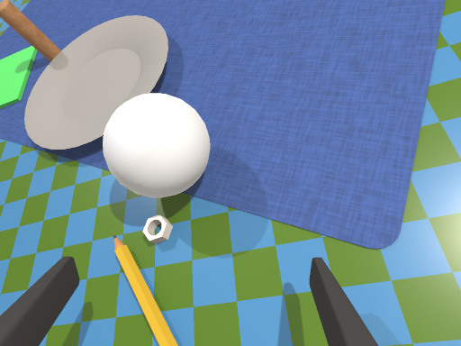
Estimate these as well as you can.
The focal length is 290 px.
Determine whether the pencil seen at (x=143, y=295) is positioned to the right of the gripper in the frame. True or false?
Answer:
false
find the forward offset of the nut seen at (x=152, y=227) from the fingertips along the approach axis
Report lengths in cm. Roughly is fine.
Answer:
6cm
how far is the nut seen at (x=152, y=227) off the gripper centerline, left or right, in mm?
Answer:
37mm to the left
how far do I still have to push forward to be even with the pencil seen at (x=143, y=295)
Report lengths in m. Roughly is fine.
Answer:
0.02m
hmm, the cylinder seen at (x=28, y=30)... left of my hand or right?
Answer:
left
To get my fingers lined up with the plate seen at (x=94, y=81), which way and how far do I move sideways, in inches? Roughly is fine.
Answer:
5in to the left
